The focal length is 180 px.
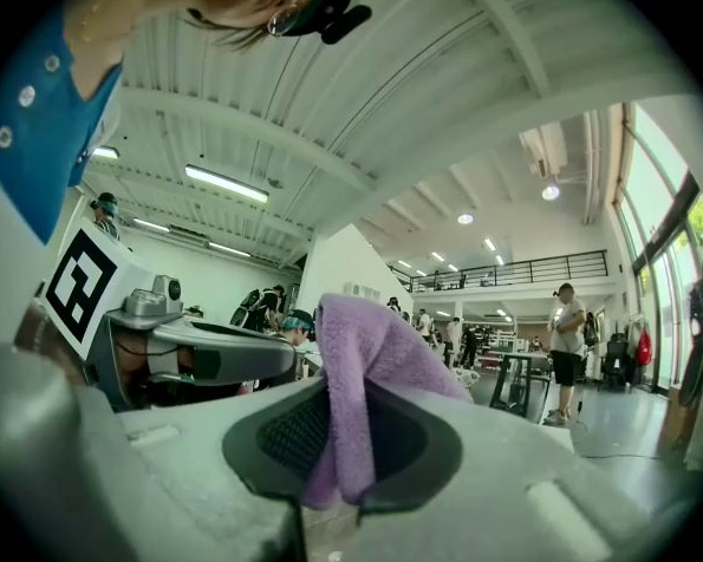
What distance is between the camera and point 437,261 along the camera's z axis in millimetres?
8453

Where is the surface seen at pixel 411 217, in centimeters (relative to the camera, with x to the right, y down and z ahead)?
(282.0, -297.5, 793.3)

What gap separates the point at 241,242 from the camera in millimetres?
4401

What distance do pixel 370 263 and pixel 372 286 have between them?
630mm

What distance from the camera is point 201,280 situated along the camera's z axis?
14.192 feet

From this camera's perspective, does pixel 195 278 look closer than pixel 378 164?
No

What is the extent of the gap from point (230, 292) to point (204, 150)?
4.112 m

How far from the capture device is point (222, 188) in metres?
2.474

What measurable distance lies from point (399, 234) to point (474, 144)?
327.06 inches

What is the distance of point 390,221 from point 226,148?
748.9cm

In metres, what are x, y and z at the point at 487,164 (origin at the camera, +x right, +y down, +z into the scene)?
(4.217, -3.657, 4.231)

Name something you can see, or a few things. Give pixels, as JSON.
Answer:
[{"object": "cloth", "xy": [357, 365]}]

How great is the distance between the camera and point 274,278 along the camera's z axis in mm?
5538

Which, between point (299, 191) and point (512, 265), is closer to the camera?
point (299, 191)

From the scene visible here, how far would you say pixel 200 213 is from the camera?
3.285 meters

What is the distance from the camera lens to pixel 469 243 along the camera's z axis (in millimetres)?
6574

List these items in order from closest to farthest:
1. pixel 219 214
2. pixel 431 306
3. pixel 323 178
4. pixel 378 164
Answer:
pixel 378 164 < pixel 323 178 < pixel 219 214 < pixel 431 306

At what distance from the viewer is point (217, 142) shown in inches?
61.47
